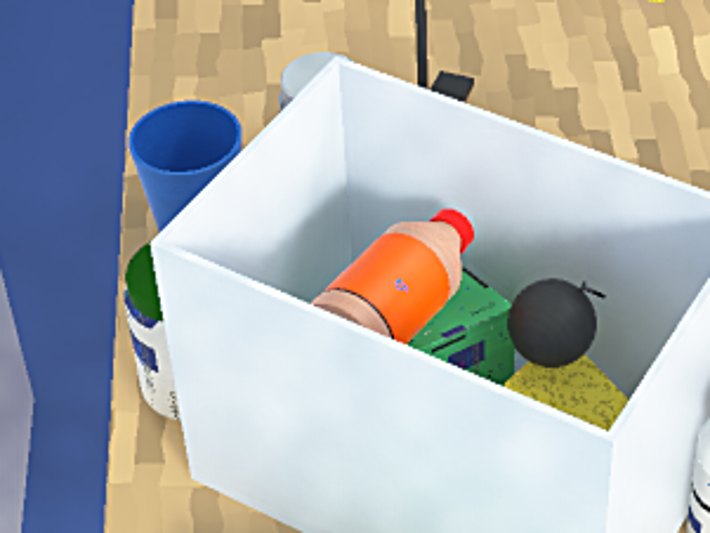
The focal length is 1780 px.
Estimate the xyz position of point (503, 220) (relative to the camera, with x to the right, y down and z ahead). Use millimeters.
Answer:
(98, -30, 1167)

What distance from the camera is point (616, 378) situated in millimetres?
1207

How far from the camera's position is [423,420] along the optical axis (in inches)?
39.73

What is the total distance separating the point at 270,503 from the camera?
1166mm

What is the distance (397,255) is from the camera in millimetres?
1100

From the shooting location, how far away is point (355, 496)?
1.103 meters

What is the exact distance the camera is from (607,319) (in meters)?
1.173

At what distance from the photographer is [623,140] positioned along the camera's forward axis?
142.1 centimetres

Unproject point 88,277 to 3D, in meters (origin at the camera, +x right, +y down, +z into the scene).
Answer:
(-0.340, 0.013, 2.304)

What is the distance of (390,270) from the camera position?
109.0 centimetres

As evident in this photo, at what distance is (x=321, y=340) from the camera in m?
1.014

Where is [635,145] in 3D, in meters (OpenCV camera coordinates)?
(0.225, -0.097, 1.416)
